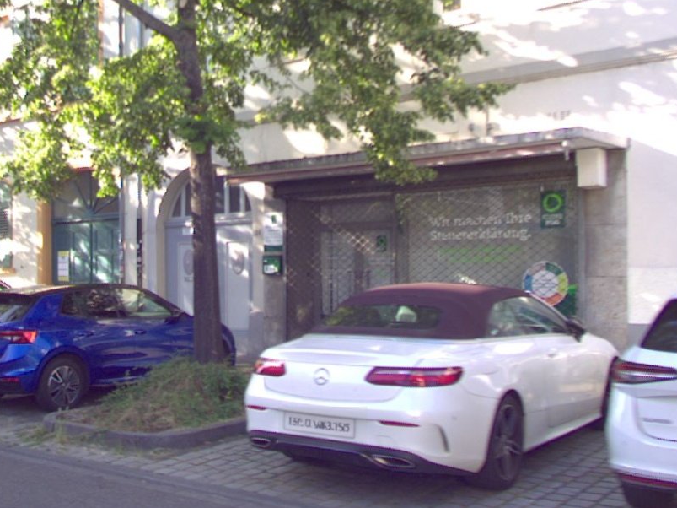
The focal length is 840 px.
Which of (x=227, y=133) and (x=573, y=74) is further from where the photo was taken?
(x=573, y=74)

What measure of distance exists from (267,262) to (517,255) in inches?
162

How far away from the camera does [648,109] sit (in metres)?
11.7

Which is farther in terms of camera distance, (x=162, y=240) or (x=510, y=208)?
(x=162, y=240)

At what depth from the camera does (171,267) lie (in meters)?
16.5

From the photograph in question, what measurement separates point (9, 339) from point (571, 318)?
19.0 ft

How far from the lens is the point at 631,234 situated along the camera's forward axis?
1171 cm

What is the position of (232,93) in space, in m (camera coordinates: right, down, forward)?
(-1.58, -2.30, 12.34)

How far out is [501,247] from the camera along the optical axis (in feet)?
44.3

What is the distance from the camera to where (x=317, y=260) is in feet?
47.9

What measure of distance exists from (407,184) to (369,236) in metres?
3.64

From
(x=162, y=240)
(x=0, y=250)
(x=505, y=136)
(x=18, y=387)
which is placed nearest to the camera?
(x=18, y=387)

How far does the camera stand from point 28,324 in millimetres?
8976

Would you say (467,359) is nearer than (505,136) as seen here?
Yes

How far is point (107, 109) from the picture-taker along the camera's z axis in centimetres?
1098

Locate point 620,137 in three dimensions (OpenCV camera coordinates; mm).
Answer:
(3502, -1430, 11426)

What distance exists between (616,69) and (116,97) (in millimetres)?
6619

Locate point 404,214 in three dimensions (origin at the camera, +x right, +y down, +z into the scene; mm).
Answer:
(1023, -623, 14183)

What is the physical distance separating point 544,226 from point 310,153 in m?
4.02

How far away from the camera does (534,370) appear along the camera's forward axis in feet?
21.3

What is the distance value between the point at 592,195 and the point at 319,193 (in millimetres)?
4325

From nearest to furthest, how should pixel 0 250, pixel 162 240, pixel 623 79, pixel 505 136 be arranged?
pixel 623 79, pixel 505 136, pixel 162 240, pixel 0 250

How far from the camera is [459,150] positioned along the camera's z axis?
11401 millimetres
